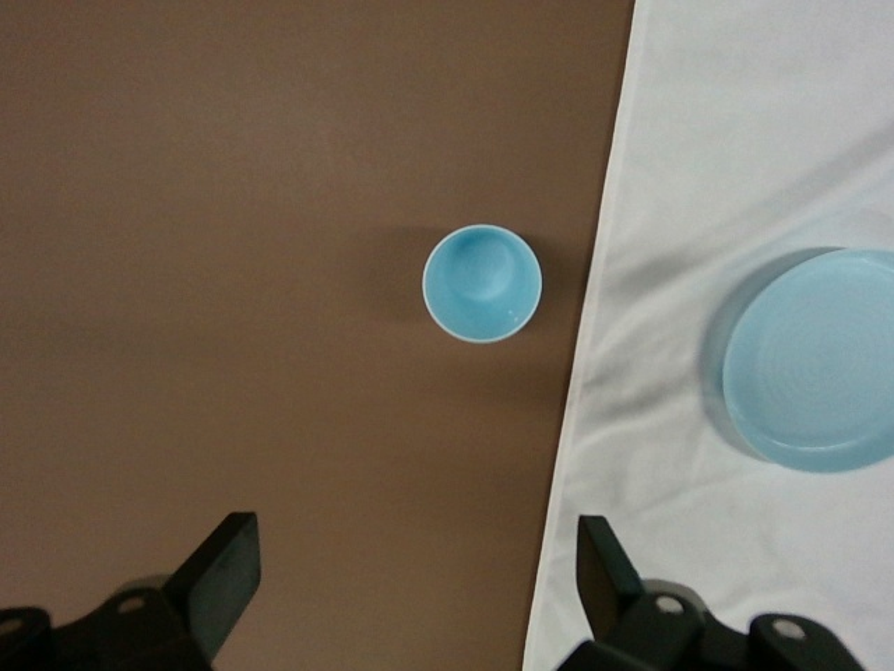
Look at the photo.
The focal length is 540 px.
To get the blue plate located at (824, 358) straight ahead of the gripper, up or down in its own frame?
up
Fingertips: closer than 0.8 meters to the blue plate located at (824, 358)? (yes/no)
yes
